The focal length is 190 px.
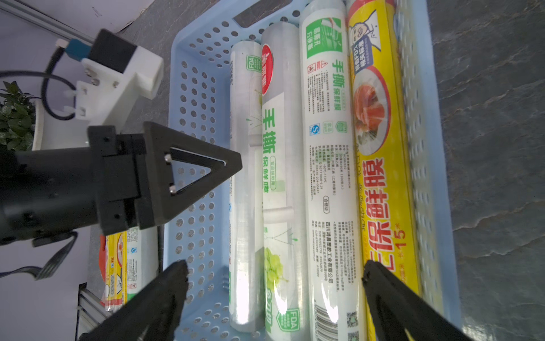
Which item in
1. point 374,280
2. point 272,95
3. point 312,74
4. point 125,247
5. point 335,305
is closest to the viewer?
point 374,280

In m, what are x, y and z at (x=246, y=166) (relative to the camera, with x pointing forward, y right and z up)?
(0.211, -0.029, 0.001)

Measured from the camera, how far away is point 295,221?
17.8 cm

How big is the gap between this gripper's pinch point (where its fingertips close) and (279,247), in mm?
86

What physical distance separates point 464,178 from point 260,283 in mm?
202

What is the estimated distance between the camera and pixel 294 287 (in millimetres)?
172

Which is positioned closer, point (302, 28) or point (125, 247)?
point (302, 28)

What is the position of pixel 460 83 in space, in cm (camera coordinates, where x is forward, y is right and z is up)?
(15.8, 15.6, 6.4)

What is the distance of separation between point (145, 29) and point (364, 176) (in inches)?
24.08

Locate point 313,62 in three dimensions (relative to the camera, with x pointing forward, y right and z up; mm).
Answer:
(175, 37, 89)

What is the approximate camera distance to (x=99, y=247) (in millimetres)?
537

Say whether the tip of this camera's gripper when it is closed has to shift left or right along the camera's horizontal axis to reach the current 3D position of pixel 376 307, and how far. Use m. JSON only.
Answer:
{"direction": "right", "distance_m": 0.046}

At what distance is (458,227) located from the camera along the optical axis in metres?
0.152

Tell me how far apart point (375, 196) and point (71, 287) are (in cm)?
83.4

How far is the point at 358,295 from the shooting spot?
151 millimetres

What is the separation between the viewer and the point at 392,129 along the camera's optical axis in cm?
14.7

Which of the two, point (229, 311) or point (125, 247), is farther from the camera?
point (125, 247)

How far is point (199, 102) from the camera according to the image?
0.266 m

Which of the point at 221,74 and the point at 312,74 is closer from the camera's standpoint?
the point at 312,74

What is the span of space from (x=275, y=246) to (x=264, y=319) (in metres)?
0.070

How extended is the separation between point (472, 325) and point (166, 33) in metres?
0.617

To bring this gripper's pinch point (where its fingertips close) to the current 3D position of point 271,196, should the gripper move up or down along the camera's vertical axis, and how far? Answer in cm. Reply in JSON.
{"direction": "up", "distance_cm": 2.3}

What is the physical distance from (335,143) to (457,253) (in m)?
0.125

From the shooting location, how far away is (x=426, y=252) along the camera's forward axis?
12.2cm

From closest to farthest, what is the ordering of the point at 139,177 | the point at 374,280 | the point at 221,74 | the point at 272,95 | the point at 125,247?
1. the point at 374,280
2. the point at 139,177
3. the point at 272,95
4. the point at 221,74
5. the point at 125,247

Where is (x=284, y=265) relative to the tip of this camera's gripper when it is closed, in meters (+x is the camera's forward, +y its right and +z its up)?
(0.080, 0.010, -0.034)

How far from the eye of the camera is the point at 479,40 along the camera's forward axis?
0.505 ft
